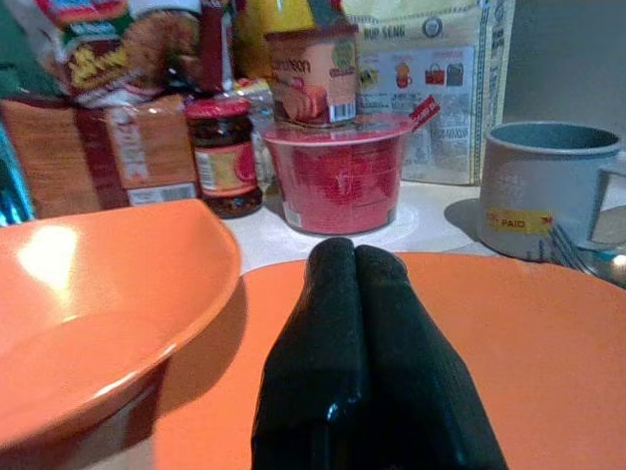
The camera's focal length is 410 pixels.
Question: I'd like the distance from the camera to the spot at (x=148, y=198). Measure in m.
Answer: 0.408 m, roughly.

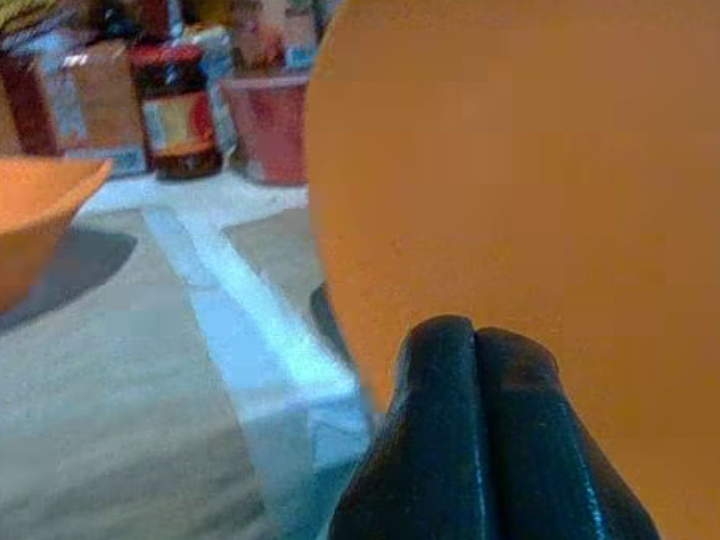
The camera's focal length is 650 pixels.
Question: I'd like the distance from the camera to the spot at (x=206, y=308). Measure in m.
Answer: 0.319 m, roughly.

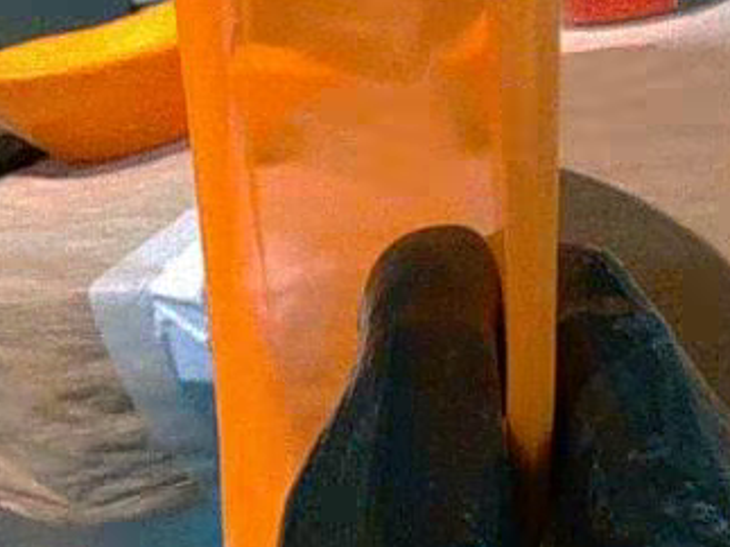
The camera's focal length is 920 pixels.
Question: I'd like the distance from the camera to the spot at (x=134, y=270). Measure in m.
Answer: 0.297 m, roughly.

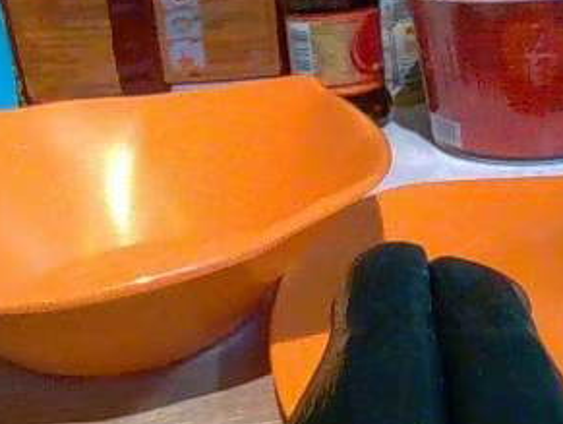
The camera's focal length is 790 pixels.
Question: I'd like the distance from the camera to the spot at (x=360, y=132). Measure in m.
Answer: 0.274 m, roughly.

